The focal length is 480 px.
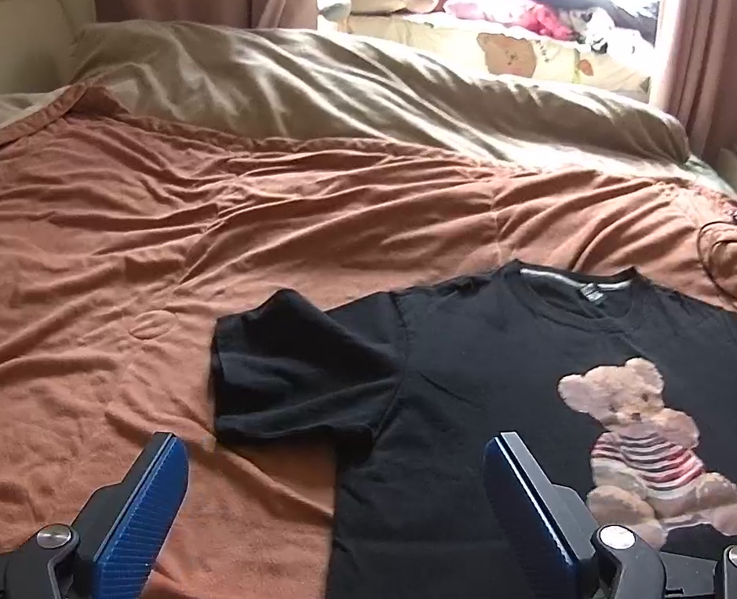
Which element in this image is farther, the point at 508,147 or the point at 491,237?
the point at 508,147

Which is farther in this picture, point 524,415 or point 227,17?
point 227,17

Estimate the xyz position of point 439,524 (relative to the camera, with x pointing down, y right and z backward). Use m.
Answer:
(0.157, 0.052, -0.313)

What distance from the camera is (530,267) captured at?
0.580m

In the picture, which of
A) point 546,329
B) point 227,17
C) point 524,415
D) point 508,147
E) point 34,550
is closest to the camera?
point 34,550

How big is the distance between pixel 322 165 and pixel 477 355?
1.347ft

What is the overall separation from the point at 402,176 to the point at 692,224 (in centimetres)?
50.6

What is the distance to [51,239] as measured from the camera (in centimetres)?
52.3

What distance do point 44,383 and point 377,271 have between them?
39.3cm

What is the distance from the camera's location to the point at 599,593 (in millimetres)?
66

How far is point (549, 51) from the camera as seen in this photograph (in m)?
1.342

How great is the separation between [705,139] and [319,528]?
5.765ft

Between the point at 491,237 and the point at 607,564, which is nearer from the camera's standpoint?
the point at 607,564

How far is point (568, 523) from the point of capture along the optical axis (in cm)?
8.0

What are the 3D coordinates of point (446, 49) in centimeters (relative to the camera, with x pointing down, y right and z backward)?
(-76.6, 25.0, -133.6)

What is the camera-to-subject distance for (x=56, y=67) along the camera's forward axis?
3.274ft

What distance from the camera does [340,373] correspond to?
16.84 inches

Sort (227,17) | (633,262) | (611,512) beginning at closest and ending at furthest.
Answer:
(611,512) → (633,262) → (227,17)

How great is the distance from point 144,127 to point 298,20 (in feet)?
2.281

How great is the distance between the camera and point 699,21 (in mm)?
1104

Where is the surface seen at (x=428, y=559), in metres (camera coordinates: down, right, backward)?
(0.172, 0.043, -0.288)

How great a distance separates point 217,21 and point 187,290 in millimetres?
1116

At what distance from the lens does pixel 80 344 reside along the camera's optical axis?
44.1 centimetres
